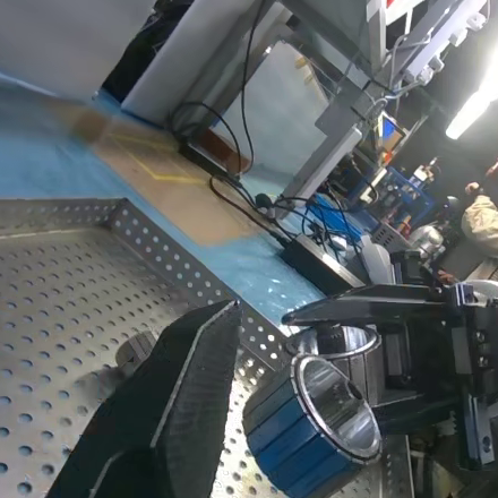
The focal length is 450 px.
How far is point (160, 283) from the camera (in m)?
0.442
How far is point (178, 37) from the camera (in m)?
0.824
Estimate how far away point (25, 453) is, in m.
0.216
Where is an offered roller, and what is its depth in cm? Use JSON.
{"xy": [311, 423], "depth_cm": 11.6}
